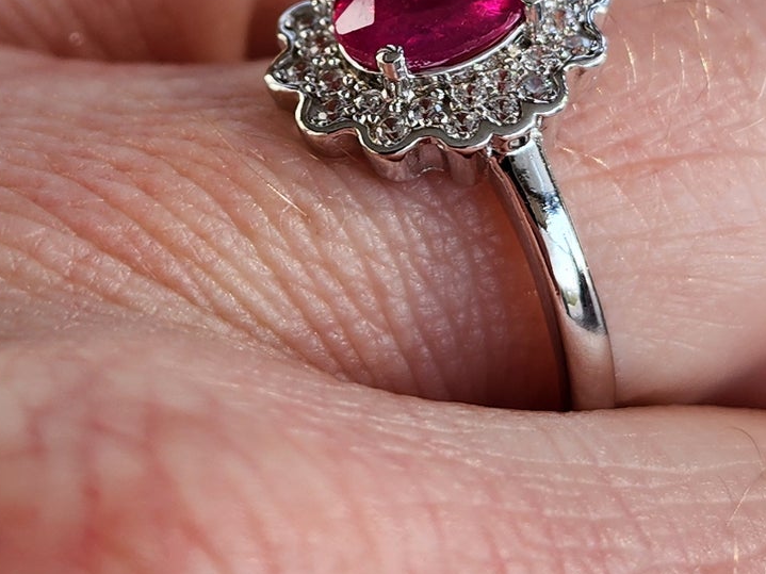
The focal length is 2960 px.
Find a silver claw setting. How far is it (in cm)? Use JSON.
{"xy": [455, 93], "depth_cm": 11.0}
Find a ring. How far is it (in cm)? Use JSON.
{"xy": [461, 93], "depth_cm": 11.0}
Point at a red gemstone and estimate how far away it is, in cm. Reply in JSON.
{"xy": [432, 6], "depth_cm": 11.5}
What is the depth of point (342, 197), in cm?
10.9
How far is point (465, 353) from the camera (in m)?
0.109
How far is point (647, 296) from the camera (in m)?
0.110
